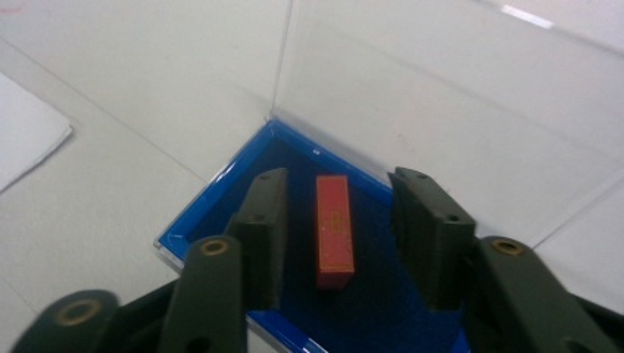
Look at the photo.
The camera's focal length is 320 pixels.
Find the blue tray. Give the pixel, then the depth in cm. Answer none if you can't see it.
(221, 211), 15 centimetres
